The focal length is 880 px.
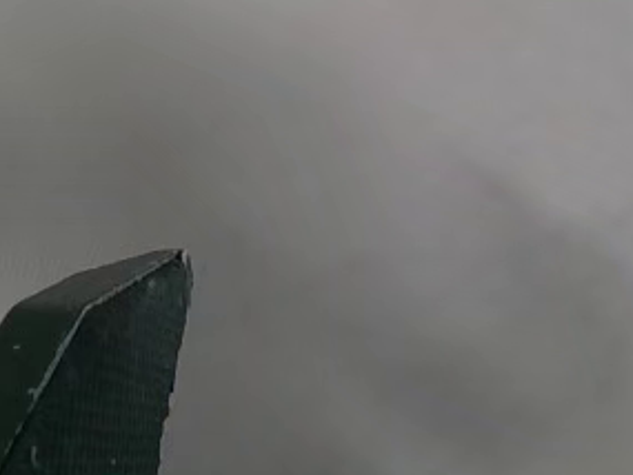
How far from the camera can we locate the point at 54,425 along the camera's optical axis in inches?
2.74

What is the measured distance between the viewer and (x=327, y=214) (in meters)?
0.147

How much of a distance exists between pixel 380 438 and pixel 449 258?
0.033 metres

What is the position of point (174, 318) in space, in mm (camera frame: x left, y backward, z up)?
(16, -101, -9)

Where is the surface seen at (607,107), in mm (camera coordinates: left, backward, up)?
(-56, -164, 25)

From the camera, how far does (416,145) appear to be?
0.509ft

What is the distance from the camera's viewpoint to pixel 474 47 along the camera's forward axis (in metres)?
0.168

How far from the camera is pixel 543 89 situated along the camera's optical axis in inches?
6.47

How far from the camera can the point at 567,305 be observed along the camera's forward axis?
0.464 ft

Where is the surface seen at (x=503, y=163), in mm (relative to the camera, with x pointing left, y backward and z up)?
(-34, -155, 13)

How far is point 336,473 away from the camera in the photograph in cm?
12.5

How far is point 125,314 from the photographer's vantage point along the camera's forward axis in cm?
8.5

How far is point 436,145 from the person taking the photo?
0.156m
